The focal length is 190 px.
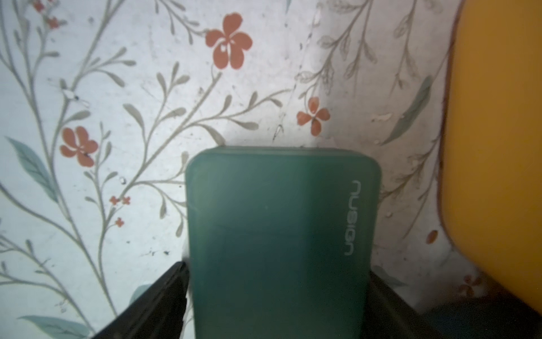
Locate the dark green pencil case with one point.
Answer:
[281,211]

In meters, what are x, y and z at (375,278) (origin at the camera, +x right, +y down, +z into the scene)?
(0.046, 0.045, 0.082)

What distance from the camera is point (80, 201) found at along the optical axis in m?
0.09

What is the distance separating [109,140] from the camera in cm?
8.3

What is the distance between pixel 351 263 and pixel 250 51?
9.1cm

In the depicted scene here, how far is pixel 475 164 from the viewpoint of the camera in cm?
7.6

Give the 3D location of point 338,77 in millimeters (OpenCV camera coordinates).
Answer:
(32, -37, 85)

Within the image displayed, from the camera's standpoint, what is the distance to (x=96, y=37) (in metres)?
0.08

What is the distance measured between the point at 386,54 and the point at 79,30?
129 mm

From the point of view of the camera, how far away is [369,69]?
3.36 inches

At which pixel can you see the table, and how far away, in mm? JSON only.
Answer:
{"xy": [117, 88], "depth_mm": 80}

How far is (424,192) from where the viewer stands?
0.325 feet

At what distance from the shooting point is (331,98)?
3.40 inches

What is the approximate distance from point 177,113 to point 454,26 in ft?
0.42

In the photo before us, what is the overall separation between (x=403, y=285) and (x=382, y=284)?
0.05 meters

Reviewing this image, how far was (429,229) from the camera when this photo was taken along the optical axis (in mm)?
104

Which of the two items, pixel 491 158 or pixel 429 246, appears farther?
pixel 429 246
